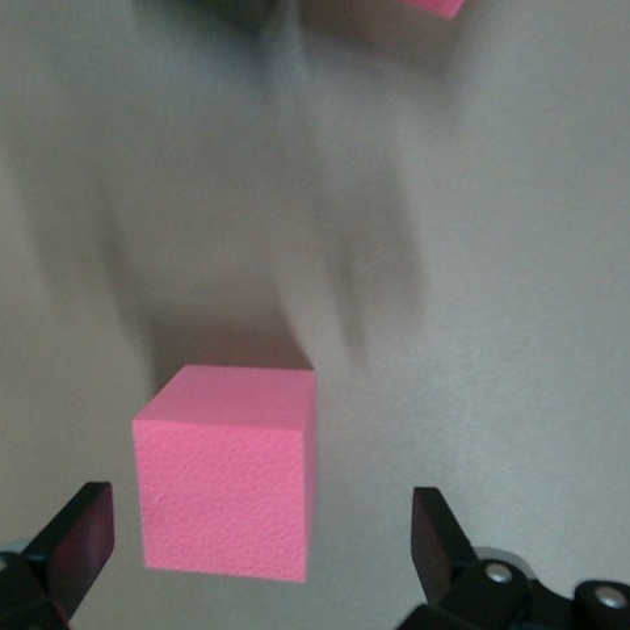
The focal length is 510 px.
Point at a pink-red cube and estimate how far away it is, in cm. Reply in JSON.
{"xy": [226, 471], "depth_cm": 17.1}
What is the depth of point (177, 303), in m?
0.22
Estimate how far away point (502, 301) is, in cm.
20.5
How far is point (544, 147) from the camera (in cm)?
18.9
